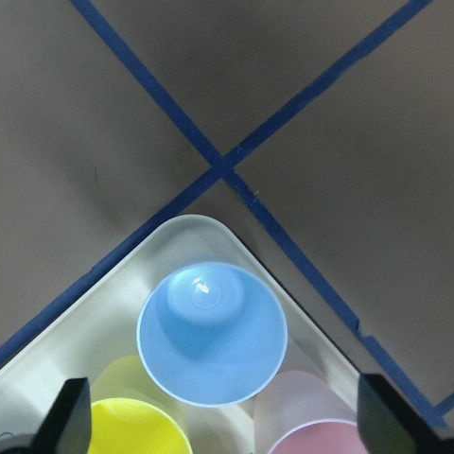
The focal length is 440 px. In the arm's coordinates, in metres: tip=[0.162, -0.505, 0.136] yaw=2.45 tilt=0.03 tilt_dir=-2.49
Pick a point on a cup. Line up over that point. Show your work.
Cup: pixel (213, 328)
Going straight down, the gripper lands at: (205, 297)
Error right in the image ≈ 0.004 m
Error up in the image ≈ -0.021 m
Image right, in the arm's axes = (cos(yaw), sin(yaw)) = (cos(2.45), sin(2.45)) = (-0.770, 0.638)
Image up, in the arm's axes = (-sin(yaw), cos(yaw)) = (-0.638, -0.770)
Move = error right * image right + error up * image up = 0.004 * (-0.770, 0.638) + (-0.021) * (-0.638, -0.770) = (0.010, 0.019) m
Target = tip + move = (0.162, -0.505) + (0.010, 0.019) = (0.172, -0.486) m
Distance to move = sqrt(0.010^2 + 0.019^2) = 0.021 m
Lined up to begin with (within 0.02 m)? 0.021 >= 0.02, so no
